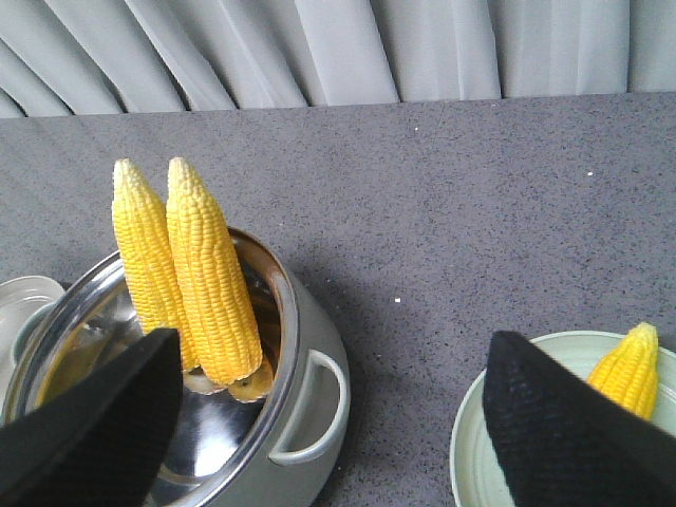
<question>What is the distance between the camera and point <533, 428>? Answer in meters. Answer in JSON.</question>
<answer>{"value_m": 0.094}</answer>
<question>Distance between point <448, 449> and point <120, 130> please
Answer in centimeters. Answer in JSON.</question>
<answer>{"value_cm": 67.4}</answer>
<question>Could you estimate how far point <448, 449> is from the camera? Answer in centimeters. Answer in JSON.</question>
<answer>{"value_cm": 39.3}</answer>
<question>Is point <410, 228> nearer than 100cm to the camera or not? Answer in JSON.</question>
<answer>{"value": true}</answer>
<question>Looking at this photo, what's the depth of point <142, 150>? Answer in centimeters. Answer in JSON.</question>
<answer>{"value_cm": 75.9}</answer>
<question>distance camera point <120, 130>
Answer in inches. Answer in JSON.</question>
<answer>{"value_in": 31.9}</answer>
